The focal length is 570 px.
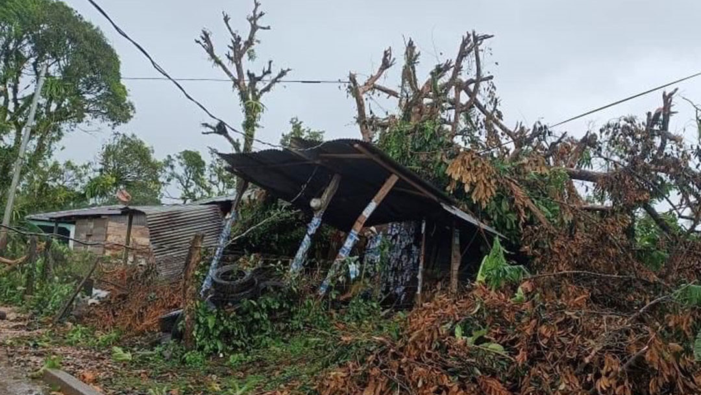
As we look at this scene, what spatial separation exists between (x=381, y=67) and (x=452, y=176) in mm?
9342

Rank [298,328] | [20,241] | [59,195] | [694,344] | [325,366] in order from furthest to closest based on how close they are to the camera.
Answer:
[59,195]
[20,241]
[298,328]
[325,366]
[694,344]

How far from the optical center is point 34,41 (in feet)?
65.2

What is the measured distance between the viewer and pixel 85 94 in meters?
22.2

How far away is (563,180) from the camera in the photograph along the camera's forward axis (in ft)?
29.0

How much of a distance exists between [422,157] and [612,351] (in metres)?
5.14

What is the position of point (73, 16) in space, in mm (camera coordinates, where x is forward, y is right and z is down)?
(20578, -9970, -6511)

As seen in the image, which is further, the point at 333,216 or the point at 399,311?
the point at 333,216

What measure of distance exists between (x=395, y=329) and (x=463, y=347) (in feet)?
2.87

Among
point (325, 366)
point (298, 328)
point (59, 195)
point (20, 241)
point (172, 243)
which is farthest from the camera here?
point (59, 195)

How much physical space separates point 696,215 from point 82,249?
58.9ft

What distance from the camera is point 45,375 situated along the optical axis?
18.8 feet

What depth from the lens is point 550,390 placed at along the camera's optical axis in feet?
12.9

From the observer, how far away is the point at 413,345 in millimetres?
4465

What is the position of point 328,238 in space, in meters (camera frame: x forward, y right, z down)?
(10.23, -0.39, 0.74)

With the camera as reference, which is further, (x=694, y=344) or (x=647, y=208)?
(x=647, y=208)

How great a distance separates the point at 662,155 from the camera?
7.30 m

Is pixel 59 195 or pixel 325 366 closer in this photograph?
pixel 325 366

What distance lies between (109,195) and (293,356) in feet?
59.2

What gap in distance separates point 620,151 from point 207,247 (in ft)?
18.8

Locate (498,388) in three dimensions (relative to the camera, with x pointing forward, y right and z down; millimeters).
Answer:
(3980, 1033, 1332)

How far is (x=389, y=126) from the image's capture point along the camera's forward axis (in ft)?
33.4

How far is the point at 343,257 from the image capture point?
7305mm
